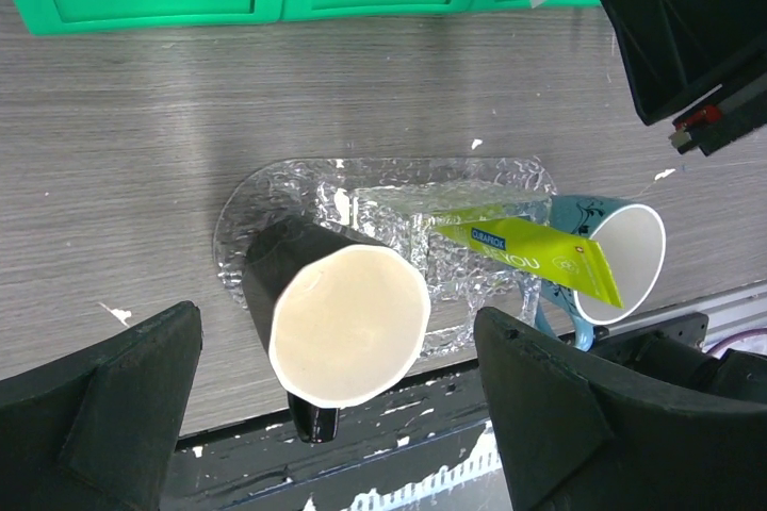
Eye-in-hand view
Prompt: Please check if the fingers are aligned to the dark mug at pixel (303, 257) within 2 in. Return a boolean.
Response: True

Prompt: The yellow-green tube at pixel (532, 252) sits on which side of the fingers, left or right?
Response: My answer: right.

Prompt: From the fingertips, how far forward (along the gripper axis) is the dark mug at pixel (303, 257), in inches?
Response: 2.0 in forward.

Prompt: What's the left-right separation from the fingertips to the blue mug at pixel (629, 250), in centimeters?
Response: Maybe 20.3 cm right.

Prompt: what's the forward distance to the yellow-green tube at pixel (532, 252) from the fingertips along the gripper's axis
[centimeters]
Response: It's 8.0 cm.

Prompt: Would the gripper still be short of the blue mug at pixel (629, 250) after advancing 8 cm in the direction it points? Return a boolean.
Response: True

